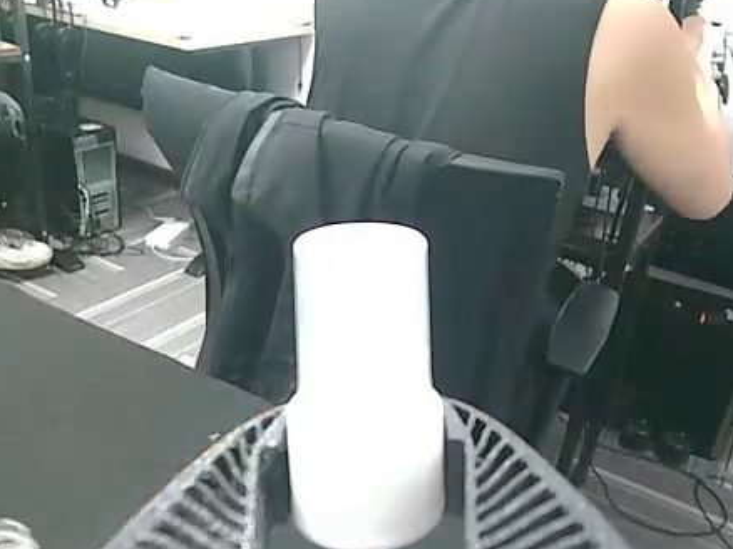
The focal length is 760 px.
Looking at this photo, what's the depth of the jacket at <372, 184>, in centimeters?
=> The jacket at <372, 184> sits about 66 cm away.
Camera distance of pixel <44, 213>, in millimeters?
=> It's 2018 mm away.
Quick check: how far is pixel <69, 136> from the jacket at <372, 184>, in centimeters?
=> I'd say 158 cm.
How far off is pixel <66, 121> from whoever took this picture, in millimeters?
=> Looks like 2015 mm.
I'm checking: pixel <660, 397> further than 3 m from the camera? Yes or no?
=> No.
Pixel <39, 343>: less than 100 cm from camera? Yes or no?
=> Yes.
